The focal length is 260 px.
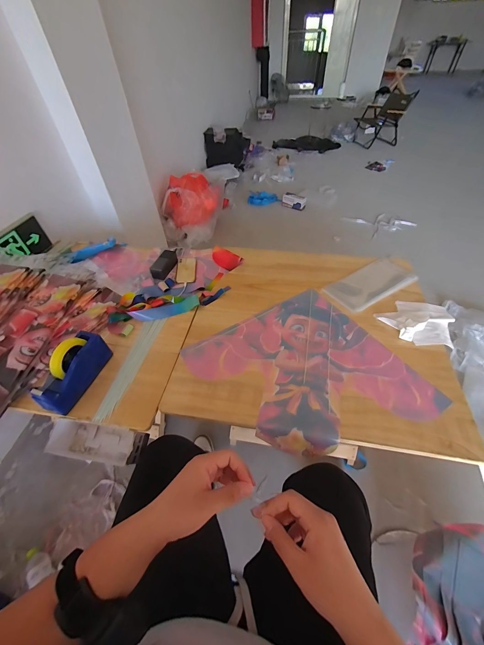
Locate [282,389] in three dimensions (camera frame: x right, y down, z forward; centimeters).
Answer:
(11.0, 17.9, 70.6)

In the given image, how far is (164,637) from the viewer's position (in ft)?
1.07

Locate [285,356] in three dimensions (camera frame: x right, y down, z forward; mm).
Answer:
(128, 100, 770)

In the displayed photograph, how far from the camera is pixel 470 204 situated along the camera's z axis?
2.07 meters

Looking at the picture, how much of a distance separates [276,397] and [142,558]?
44.6 cm

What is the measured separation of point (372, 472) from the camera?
3.277 ft

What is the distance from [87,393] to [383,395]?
784 mm

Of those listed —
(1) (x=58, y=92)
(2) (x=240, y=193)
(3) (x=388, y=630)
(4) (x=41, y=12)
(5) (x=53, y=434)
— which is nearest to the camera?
(3) (x=388, y=630)

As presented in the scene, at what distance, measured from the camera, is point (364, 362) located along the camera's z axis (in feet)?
2.46

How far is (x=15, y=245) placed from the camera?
3.361 ft

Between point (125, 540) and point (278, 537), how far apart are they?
6.99 inches

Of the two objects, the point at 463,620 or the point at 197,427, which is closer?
the point at 463,620

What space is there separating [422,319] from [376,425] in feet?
1.28

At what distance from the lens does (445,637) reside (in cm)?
45.6

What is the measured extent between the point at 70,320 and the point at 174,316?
0.32 m

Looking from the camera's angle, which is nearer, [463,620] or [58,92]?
[463,620]

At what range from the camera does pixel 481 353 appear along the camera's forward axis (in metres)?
1.27

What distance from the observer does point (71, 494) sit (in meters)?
0.98

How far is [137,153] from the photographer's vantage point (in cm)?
145.2

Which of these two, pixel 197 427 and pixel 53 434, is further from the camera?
pixel 197 427

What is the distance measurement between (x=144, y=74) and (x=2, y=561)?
2.73 meters

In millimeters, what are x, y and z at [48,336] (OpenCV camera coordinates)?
(-577, 43, 783)

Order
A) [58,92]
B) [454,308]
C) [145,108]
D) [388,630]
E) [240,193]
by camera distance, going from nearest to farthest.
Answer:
[388,630] → [58,92] → [454,308] → [145,108] → [240,193]
